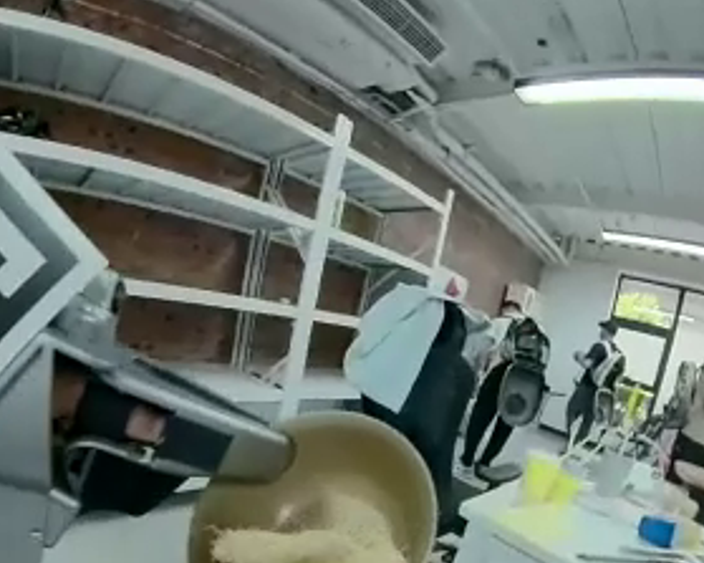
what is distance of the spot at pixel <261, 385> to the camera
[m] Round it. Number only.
1.89

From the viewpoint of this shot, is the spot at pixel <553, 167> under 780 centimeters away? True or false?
true

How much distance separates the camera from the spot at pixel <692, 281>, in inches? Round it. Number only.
156

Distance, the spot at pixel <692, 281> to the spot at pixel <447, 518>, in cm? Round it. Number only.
497

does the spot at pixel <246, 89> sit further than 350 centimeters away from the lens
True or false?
false

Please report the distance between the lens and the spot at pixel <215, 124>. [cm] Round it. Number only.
194

